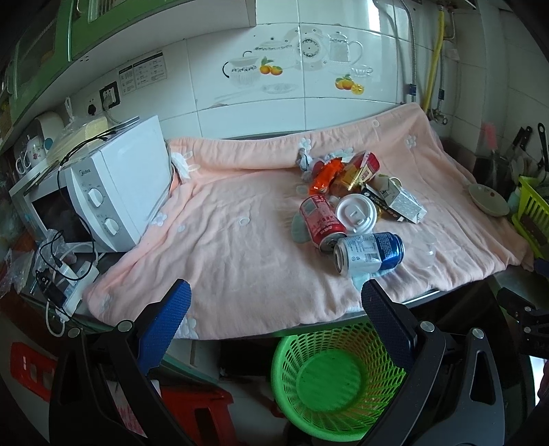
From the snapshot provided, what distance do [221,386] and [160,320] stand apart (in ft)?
3.353

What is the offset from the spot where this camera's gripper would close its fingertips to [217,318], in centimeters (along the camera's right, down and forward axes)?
(-8.6, 10.8, 14.8)

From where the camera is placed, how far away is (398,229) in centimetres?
40.9

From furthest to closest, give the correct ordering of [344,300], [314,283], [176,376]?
1. [176,376]
2. [314,283]
3. [344,300]

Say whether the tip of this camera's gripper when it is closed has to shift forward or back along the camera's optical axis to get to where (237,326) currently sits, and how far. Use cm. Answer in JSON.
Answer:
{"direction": "forward", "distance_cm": 13.9}

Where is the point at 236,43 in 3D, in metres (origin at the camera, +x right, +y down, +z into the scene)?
(-0.112, -0.501, 0.431)

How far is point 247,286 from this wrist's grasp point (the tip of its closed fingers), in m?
0.221

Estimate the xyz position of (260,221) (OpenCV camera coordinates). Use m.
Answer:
(-0.034, 0.000, 0.463)

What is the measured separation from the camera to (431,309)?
0.604 meters

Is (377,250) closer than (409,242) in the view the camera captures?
Yes

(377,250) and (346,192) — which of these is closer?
(377,250)

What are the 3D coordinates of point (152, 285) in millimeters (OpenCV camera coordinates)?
(-229, 120, 332)

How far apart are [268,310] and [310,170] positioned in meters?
0.396

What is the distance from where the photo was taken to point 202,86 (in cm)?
50.3

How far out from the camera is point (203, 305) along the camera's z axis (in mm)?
301

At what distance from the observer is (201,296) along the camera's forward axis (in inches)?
12.45

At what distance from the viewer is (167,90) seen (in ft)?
1.606

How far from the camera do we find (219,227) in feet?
1.501

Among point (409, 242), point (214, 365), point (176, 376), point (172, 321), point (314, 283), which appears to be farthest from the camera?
point (214, 365)

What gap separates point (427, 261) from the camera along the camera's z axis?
1.068 ft

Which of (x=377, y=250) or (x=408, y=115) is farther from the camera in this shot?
(x=408, y=115)

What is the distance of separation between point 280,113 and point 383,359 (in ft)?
2.345

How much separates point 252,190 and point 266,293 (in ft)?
1.067

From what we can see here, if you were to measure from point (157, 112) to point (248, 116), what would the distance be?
11.76 inches

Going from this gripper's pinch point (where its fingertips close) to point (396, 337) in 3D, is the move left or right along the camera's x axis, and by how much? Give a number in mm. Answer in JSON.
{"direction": "right", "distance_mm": 49}

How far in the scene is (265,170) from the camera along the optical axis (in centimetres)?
64.5

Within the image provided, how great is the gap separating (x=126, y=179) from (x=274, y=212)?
34.3 cm
